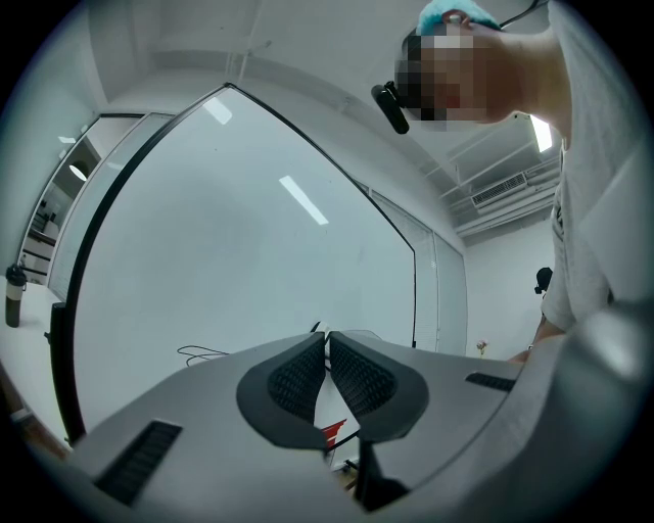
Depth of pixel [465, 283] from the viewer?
roughly 1993 mm

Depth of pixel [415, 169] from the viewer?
roughly 1878 mm

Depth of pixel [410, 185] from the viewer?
roughly 1691 mm

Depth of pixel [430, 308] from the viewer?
roughly 1370 mm

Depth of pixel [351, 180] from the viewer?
roughly 514 mm

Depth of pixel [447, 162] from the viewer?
roughly 1661 mm

